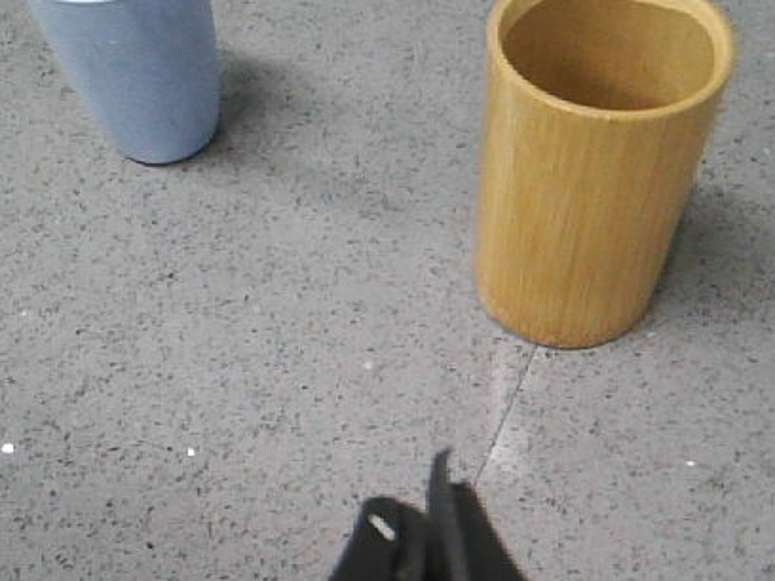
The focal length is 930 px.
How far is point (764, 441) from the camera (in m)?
0.370
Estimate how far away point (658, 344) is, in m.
0.397
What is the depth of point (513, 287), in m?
0.377
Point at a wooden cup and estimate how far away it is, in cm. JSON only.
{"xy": [610, 59], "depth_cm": 35.7}
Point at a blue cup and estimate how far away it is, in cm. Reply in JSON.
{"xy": [137, 50], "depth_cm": 39.4}
